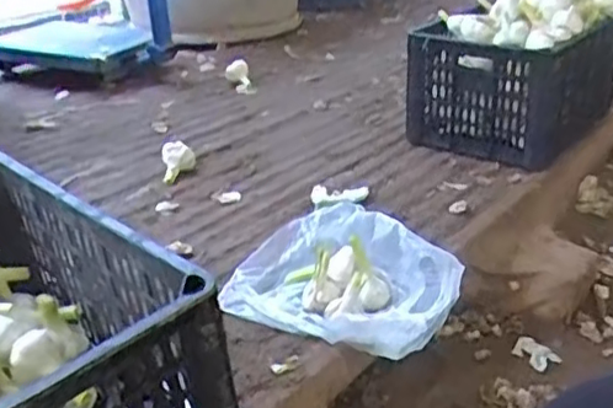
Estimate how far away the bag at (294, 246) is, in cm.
92.2
